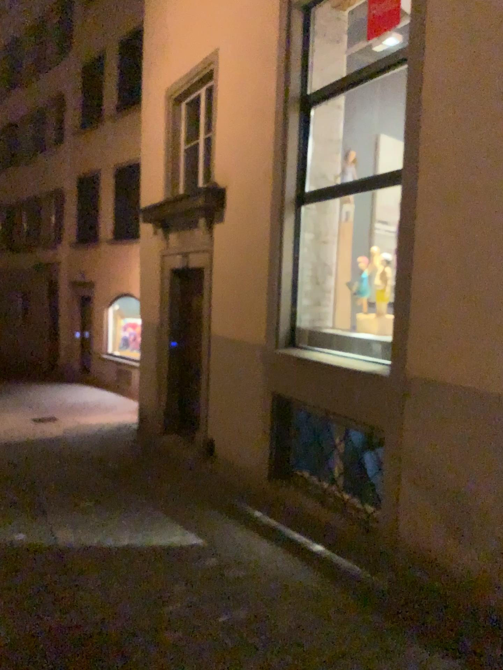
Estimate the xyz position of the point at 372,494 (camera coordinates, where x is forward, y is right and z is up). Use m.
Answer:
(4.14, 0.89, -1.22)

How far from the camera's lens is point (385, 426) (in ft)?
12.6

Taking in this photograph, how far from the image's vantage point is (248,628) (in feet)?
9.77

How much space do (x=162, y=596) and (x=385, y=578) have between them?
53.6 inches

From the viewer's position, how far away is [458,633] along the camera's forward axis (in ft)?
9.51

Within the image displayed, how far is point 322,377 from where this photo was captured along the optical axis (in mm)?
4465

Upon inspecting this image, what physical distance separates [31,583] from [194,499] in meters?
1.71

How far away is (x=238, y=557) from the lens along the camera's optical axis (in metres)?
3.82

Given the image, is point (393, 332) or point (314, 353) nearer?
point (393, 332)

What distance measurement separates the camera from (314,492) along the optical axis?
4789 millimetres

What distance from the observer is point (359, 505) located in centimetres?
427

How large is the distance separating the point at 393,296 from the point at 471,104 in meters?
1.22

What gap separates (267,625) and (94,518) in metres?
2.04

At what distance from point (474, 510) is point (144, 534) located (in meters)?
2.37

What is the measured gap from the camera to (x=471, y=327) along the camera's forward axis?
10.5 feet

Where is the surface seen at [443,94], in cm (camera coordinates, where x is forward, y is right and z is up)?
(340, 116, 141)

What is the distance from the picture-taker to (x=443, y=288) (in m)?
3.40

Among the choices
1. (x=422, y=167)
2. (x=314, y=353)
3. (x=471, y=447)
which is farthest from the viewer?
(x=314, y=353)

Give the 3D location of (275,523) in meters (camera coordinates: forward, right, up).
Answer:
(4.45, 0.19, -1.54)

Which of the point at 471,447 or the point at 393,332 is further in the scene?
the point at 393,332

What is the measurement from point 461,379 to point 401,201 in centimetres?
122

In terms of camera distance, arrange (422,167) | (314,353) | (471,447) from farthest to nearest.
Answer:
1. (314,353)
2. (422,167)
3. (471,447)
